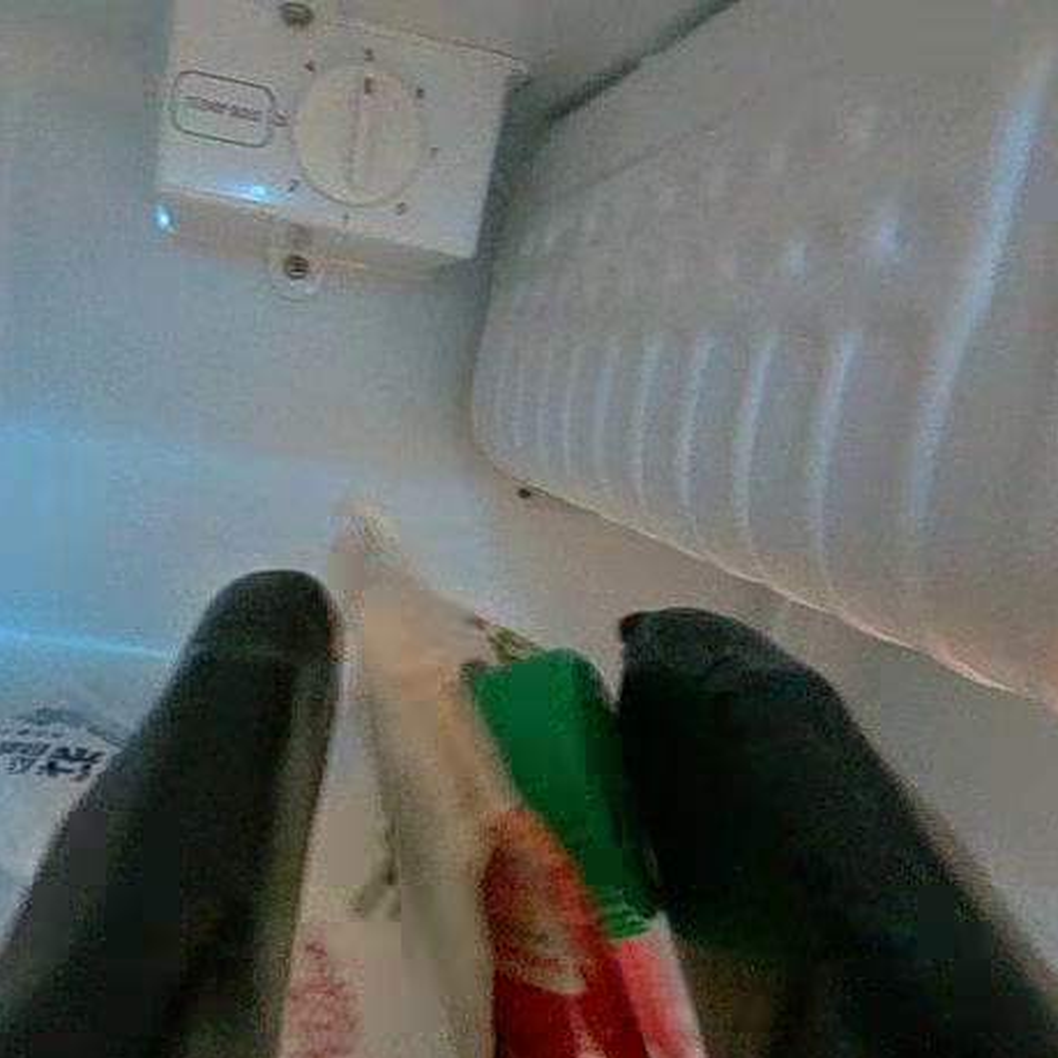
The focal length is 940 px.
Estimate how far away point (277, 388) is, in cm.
27.5
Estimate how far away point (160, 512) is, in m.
0.278
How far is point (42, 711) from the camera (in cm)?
26.6
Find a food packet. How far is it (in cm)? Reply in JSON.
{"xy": [529, 925], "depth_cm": 7.2}
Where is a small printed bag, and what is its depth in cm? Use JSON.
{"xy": [35, 764], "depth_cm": 23.5}
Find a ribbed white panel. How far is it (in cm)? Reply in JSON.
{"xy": [817, 372], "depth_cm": 12.1}
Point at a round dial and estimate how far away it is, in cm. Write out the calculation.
Location: (335, 127)
Edge pixels: (296, 134), (422, 134)
Span in pixels = 422 - 296 = 126 px
Real span ≈ 2.9 cm
Distance = focal length × real span / span in pixels = 940 × 2.9 / 126 = 21.6 cm
